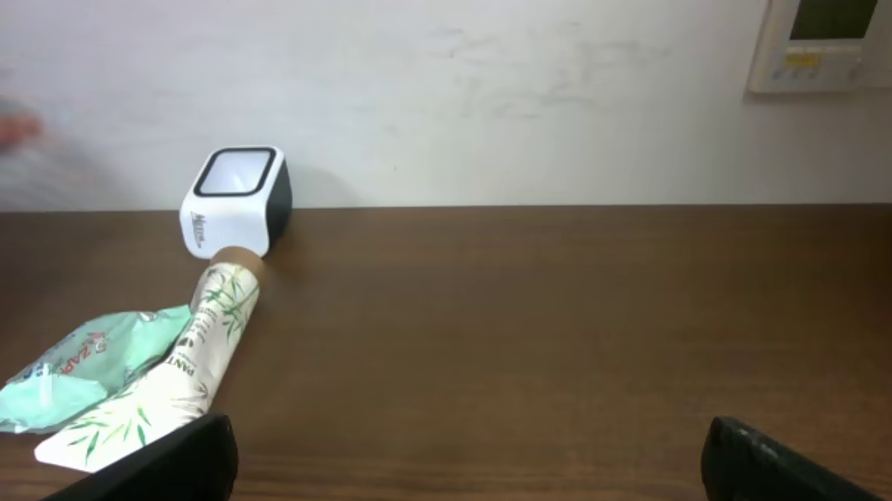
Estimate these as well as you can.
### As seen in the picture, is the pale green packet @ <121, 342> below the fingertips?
No.

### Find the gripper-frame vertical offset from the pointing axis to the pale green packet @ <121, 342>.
Move 118 mm down.

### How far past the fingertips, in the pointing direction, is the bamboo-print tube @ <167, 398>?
The bamboo-print tube: 156 mm.

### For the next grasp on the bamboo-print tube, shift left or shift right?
Should be left.

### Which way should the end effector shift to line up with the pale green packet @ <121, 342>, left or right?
It's left for the pale green packet @ <121, 342>.

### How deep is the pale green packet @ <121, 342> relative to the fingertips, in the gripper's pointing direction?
That'd be 208 mm.

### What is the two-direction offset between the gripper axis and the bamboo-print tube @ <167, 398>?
It's 183 mm left and 123 mm down in the gripper's frame.

